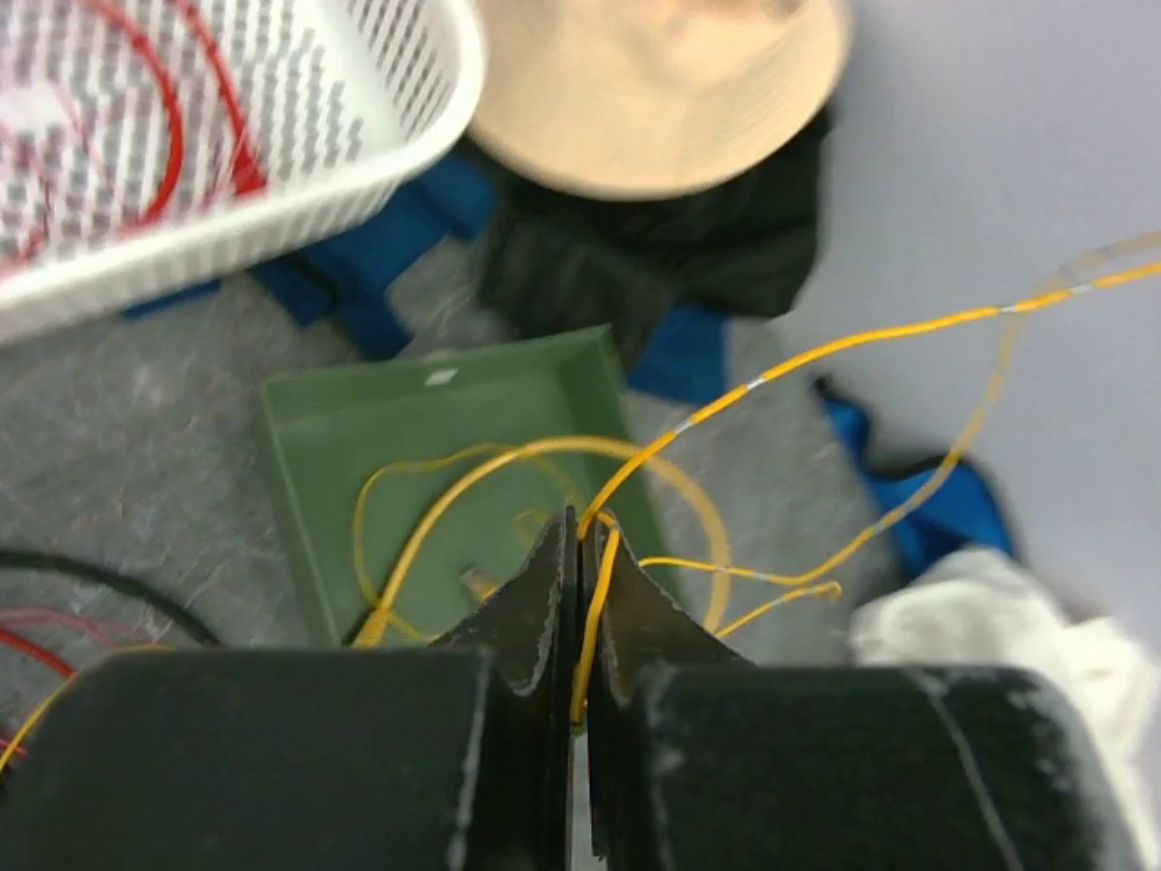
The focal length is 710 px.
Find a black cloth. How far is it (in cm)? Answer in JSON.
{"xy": [570, 262], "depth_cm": 41.4}
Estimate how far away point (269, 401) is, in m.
0.321
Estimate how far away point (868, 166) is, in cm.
50.9
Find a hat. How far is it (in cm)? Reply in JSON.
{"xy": [614, 98], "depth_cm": 36.2}
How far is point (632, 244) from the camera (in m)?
0.429
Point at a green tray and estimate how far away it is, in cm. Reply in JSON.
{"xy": [345, 421], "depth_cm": 37.4}
